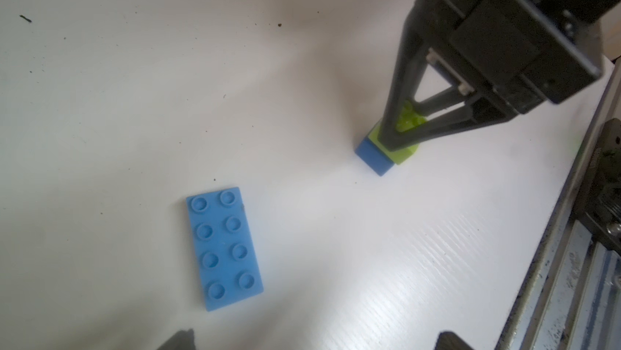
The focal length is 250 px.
How far back from the lens is the blue brick @ (x=230, y=276)?
around 13.9 centimetres

Need to know how long the blue brick @ (x=230, y=276) is before moving on.
around 6.2 centimetres

